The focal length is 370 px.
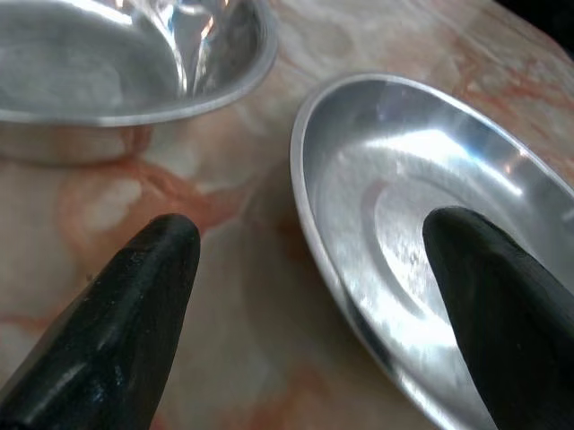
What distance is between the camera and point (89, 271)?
10.9 centimetres

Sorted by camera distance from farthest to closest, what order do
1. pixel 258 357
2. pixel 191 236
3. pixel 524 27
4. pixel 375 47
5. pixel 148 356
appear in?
pixel 524 27
pixel 375 47
pixel 258 357
pixel 191 236
pixel 148 356

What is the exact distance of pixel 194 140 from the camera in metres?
0.16

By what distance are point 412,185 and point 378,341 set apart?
0.12m

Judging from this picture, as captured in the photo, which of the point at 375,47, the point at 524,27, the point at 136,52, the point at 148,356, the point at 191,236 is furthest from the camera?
the point at 524,27

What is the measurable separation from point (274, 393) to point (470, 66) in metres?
0.41

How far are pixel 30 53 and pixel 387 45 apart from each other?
0.28 meters

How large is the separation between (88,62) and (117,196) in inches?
2.71

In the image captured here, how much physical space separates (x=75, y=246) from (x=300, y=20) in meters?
0.24

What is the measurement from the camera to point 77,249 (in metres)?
0.11

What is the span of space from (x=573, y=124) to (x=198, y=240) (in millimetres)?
495

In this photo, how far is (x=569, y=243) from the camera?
203 millimetres

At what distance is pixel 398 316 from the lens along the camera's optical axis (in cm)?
14.6

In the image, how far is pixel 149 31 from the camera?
16.5 cm

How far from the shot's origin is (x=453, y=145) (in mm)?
220

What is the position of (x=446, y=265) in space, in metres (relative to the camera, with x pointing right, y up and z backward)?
(0.040, -0.013, -0.092)

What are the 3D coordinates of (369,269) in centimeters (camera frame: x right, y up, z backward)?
(3.4, -2.3, -15.3)

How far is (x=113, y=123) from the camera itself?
0.277 ft

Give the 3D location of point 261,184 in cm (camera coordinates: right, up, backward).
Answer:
(-1.2, 1.4, -15.8)

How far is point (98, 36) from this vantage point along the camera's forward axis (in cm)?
16.0

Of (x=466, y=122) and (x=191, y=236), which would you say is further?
(x=466, y=122)

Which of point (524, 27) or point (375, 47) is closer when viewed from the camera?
point (375, 47)
